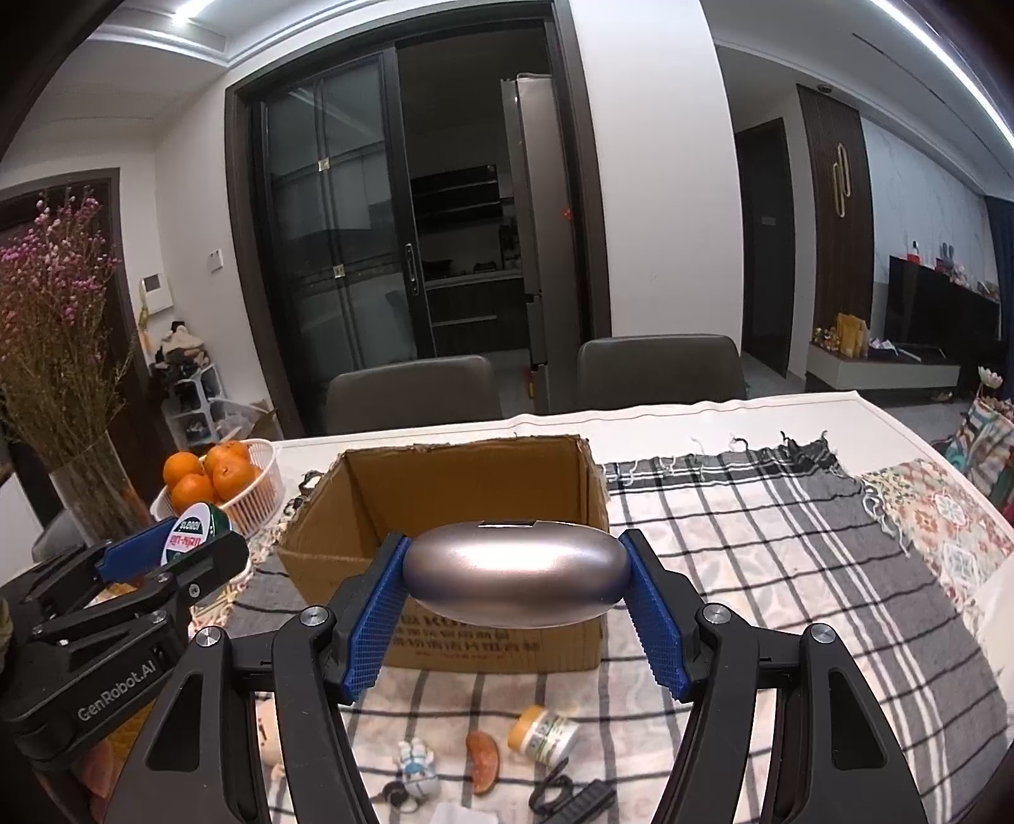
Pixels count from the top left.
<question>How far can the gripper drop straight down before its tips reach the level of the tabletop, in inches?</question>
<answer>8.7 in</answer>
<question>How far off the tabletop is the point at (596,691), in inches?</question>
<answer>0.0 in</answer>
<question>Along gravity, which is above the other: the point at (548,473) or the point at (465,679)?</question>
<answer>the point at (548,473)</answer>
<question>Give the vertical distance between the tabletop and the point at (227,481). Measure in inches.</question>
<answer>3.9 in</answer>
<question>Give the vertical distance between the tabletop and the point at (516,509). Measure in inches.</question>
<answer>3.0 in</answer>
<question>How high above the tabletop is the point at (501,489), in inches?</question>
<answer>4.0 in</answer>
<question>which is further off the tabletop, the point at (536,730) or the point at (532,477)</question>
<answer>the point at (532,477)</answer>
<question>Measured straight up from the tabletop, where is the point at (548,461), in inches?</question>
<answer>5.1 in</answer>
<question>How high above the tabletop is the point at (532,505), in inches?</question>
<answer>3.2 in</answer>
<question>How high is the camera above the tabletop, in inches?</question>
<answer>12.4 in</answer>
